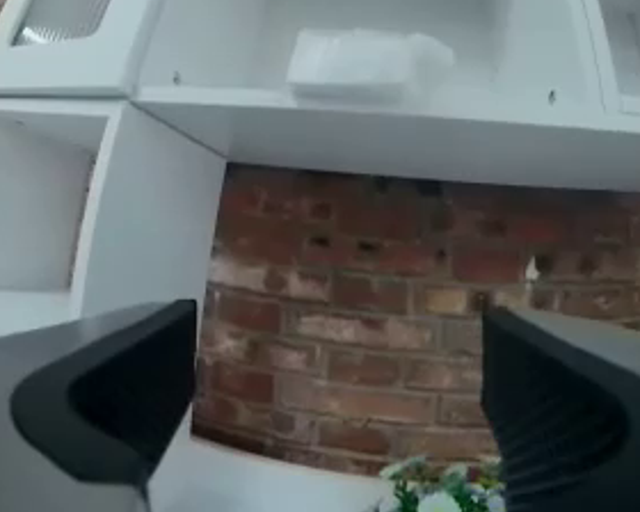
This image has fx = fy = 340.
Any idea how far pixel <600, 83> is from pixel <440, 35> (millimeters)? roughly 323 mm
How far is pixel <625, 161> from me, looking through this camera (millimeters)? Pixel <625, 161> sits about 263 mm away.
please estimate depth for pixel <300, 284>
Use millimeters. 563 mm or so.
Roughly how far is pixel <458, 248> from pixel <60, 170> in the actual scene (millimeters)? Straight line: 635 mm.
How far back from the lens is pixel <60, 170> (millimeters)? Roughly 467 mm.
